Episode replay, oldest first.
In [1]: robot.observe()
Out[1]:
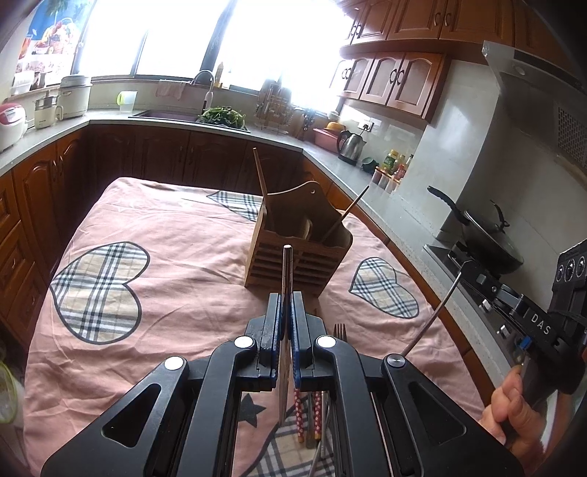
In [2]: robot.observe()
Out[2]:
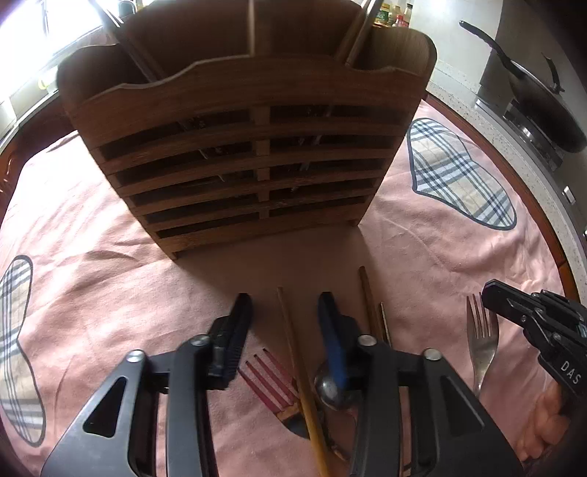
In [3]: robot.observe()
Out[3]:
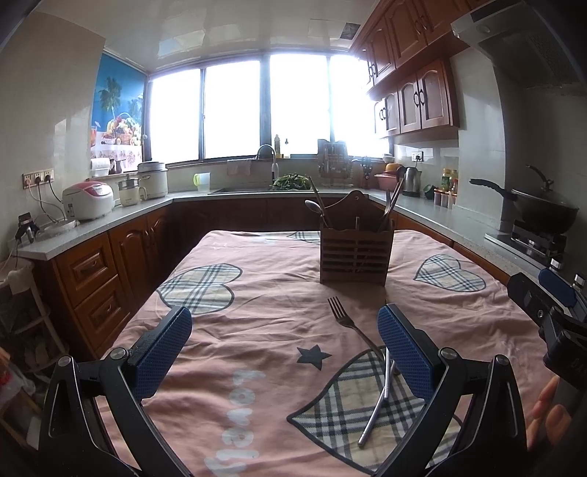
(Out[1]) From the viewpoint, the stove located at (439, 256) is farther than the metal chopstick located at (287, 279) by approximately 0.493 meters.
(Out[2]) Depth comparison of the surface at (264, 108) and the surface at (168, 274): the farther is the surface at (168, 274).
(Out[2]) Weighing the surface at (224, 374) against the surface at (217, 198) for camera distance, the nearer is the surface at (224, 374).
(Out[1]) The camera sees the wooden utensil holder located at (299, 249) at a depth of 0.344 meters.
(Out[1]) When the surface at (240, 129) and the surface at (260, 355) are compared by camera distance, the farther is the surface at (240, 129).
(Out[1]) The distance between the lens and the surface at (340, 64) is 1.455 meters.
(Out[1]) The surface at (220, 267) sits 0.388 meters from the camera.
